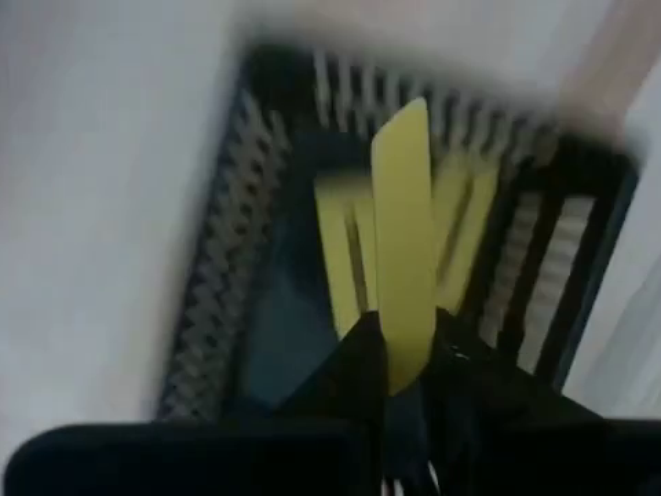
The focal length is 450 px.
distance camera to point [450, 419]: 0.077 m.
point [139, 368] depth (from camera): 0.188 m.
point [150, 148] depth value: 0.177 m.
depth at point [635, 283]: 0.174 m.
